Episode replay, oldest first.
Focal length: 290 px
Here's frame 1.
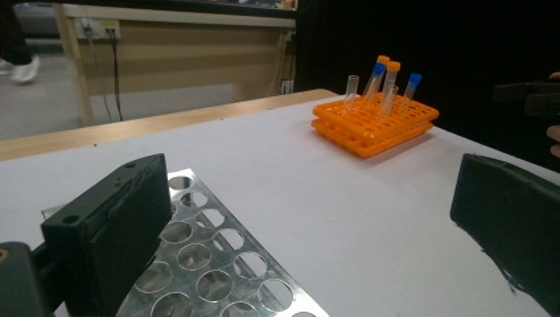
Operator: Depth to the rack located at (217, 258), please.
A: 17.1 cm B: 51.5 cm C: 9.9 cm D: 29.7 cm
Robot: A
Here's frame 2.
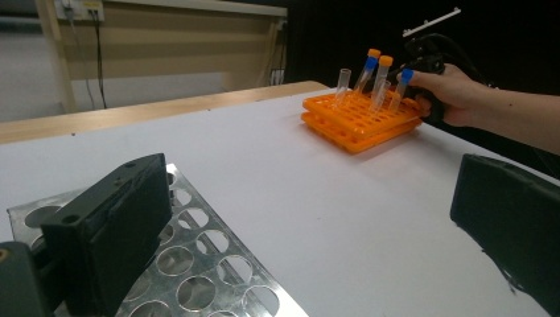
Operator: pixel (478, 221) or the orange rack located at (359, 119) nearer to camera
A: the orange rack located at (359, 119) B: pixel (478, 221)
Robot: B
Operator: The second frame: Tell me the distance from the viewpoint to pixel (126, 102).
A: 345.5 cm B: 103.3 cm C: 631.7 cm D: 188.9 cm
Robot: D
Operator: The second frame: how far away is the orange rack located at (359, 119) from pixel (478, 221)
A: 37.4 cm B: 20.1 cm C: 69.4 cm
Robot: A
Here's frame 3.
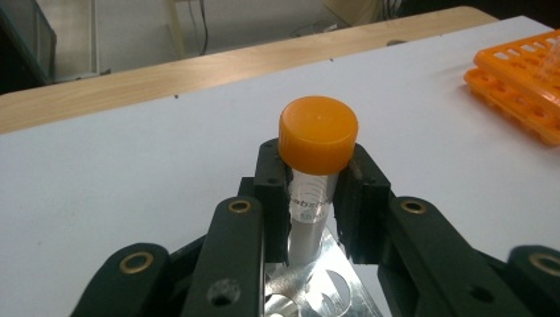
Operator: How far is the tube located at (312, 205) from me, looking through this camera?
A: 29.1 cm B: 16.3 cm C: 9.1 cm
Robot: C
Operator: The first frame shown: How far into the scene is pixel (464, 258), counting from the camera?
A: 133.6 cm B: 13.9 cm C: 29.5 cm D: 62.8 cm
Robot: C
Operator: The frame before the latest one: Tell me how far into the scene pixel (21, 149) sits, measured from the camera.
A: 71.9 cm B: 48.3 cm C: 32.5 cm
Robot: C
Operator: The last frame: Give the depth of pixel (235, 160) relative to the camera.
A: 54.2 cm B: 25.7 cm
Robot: B
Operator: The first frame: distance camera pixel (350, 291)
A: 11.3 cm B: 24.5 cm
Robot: B
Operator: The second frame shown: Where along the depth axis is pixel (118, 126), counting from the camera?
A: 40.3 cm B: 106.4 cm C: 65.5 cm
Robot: A
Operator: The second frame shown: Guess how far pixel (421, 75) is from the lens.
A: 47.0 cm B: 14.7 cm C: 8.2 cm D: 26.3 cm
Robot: A
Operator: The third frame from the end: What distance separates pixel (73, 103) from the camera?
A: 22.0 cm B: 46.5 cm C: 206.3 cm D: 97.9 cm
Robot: C
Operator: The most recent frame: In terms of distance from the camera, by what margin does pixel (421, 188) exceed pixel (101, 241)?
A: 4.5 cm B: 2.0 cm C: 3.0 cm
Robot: A
